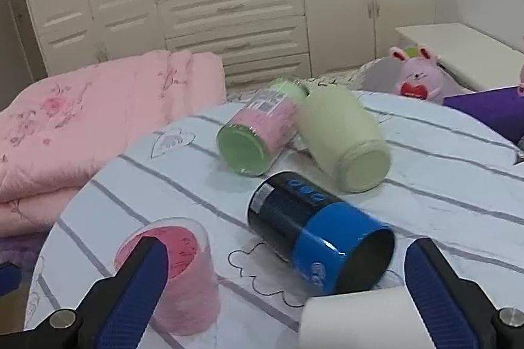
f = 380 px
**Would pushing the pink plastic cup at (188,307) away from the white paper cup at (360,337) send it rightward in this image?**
no

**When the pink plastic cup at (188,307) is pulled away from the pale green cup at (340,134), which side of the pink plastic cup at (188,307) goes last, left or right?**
right

